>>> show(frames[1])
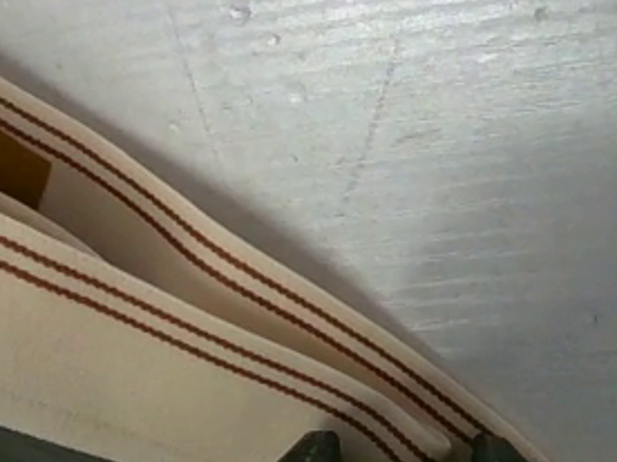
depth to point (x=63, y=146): 151 mm
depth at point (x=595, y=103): 125 mm
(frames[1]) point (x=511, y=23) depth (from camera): 126 mm
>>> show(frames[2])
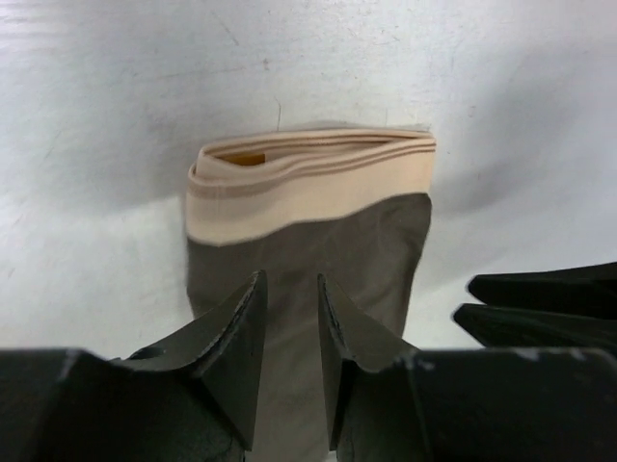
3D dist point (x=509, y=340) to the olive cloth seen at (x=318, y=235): 117 mm
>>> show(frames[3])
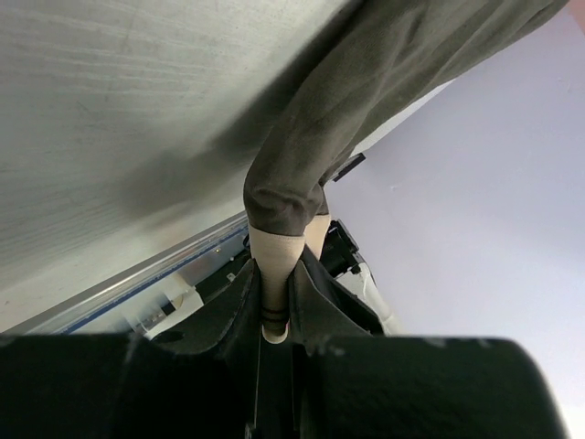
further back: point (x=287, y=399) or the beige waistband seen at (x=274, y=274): Point (x=287, y=399)
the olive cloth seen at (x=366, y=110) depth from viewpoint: 122 mm
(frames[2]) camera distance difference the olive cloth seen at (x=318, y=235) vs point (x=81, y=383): 194 mm
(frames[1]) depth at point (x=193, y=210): 147 mm
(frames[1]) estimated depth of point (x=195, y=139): 152 mm
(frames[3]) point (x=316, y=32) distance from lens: 102 mm
